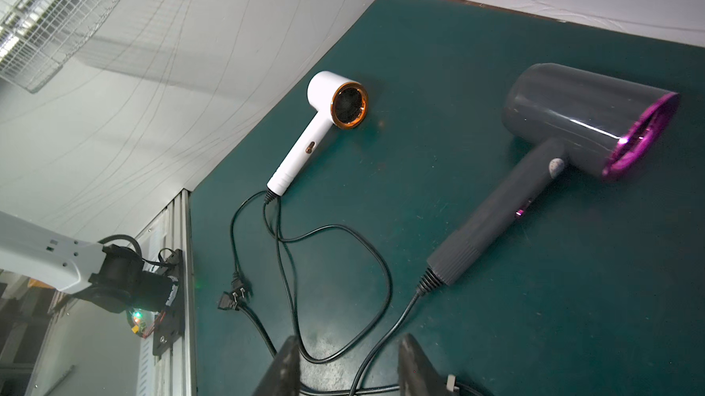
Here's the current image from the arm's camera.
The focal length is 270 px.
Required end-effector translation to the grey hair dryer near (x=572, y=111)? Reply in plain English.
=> Roughly 208 mm to the right, 45 mm up and 194 mm forward.
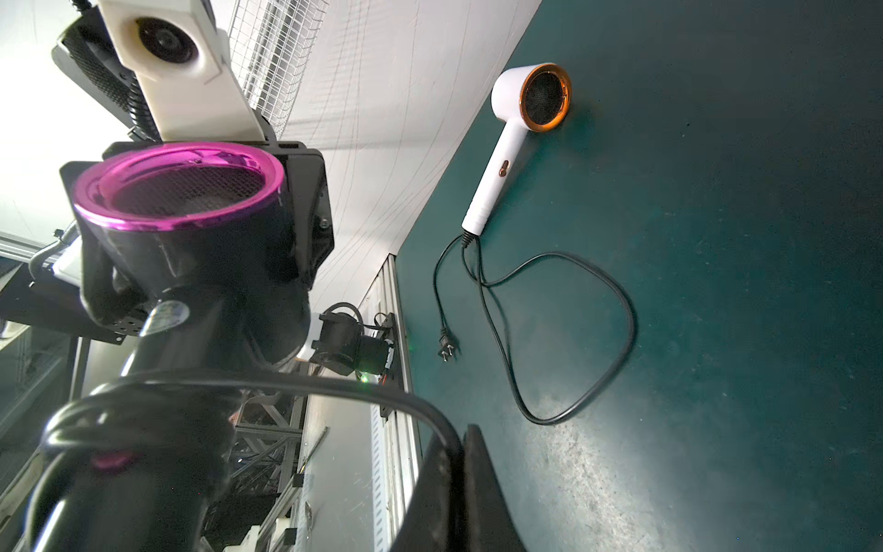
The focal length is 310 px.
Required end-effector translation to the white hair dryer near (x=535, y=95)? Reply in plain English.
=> Roughly 110 mm to the right, 96 mm up and 418 mm forward.
